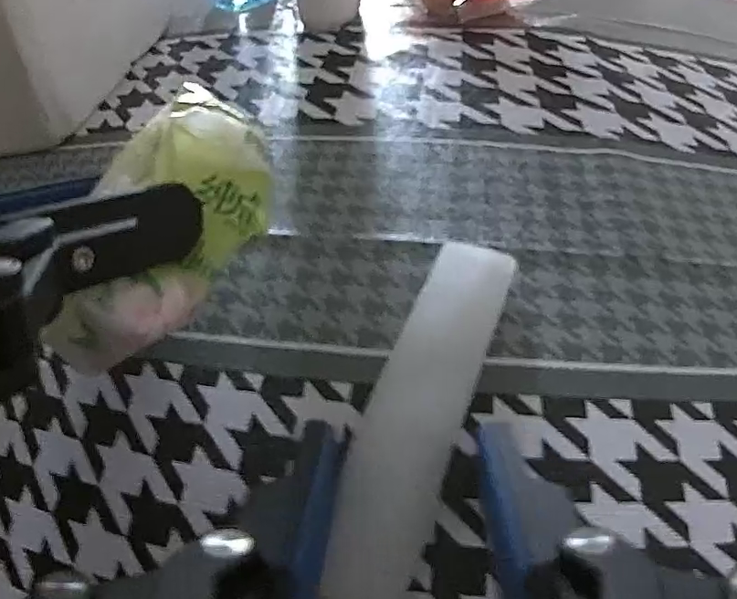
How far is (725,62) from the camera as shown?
10.42 inches

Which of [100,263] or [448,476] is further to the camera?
[448,476]

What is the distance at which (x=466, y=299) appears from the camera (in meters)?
0.148

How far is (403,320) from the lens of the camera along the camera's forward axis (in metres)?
0.154

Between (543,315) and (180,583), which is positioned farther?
(543,315)

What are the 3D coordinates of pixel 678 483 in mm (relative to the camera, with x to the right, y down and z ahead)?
(73, 44, 113)

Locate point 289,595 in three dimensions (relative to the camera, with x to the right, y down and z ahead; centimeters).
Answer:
(-1.2, 4.4, 7.5)

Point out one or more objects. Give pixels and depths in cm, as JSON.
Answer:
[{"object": "houndstooth table", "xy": [725, 477], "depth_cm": 11.2}]

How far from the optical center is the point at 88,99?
260 millimetres

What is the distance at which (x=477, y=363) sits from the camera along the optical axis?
135mm

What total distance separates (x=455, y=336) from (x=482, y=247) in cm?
4.2

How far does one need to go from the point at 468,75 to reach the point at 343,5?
0.098 meters

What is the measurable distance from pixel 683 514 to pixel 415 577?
0.063 m

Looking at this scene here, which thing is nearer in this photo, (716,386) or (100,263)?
(100,263)

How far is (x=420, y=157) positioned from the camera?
0.678ft

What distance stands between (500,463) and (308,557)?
0.042 meters

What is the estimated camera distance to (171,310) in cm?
11.6

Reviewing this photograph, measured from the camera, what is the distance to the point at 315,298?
163 mm
